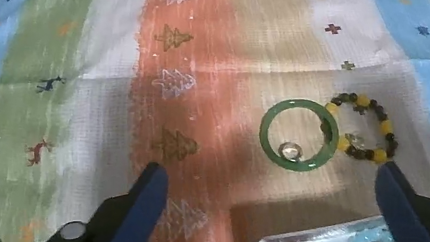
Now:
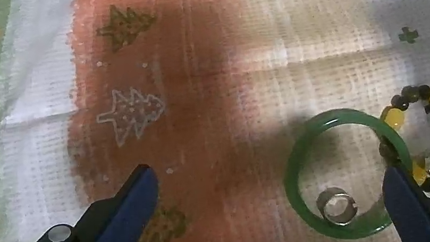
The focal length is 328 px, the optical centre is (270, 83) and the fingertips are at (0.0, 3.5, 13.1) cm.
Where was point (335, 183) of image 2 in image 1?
[290, 139]
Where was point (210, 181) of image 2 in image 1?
[214, 126]
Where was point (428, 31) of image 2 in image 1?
[361, 64]
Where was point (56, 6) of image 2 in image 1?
[126, 17]
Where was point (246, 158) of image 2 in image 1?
[238, 117]
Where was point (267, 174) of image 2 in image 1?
[249, 128]
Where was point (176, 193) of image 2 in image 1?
[193, 130]
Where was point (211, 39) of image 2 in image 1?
[225, 52]
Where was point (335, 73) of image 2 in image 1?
[297, 79]
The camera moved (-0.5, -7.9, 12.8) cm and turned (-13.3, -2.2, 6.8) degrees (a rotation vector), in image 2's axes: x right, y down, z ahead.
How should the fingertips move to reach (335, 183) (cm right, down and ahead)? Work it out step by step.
Same point in image 1: (290, 139)
Lens distortion: small
With the camera's turn undone = (290, 139) rotated by (13.3, 2.2, -6.8) degrees = (304, 59)
Parallax in y = 59 - 183 = -124 px
Pixels from centre = 59 - 83 = -24 px
Depth = (focal length * move down - pixels from centre * move ahead) / parallax = (328 * (-7.9) - (-24) * 12.8) / (-124) = (-2591.2 - (-307.2)) / (-124) = -2284 / (-124) = 18.4 cm
Right of the camera ~ 3.8 cm
Down from the camera ~ 5.9 cm
Offset = (right, down, depth) - fingertips = (3.8, 5.9, 18.4) - (0.0, 3.5, 13.1) = (3.8, 2.4, 5.3) cm
Would the fingertips close on that exact spot? no
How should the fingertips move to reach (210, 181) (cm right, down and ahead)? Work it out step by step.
Same point in image 1: (214, 126)
Lens distortion: small
With the camera's turn undone = (214, 126) rotated by (13.3, 2.2, -6.8) degrees = (228, 55)
Parallax in y = 55 - 181 = -126 px
Pixels from centre = 55 - 83 = -28 px
Depth = (focal length * move down - pixels from centre * move ahead) / parallax = (328 * (-7.9) - (-28) * 12.8) / (-126) = (-2591.2 - (-358.4)) / (-126) = -2232.8 / (-126) = 17.7 cm
Right of the camera ~ -3.4 cm
Down from the camera ~ 5.5 cm
Offset = (right, down, depth) - fingertips = (-3.4, 5.5, 17.7) - (0.0, 3.5, 13.1) = (-3.4, 2.0, 4.6) cm
Would the fingertips close on that exact spot? no
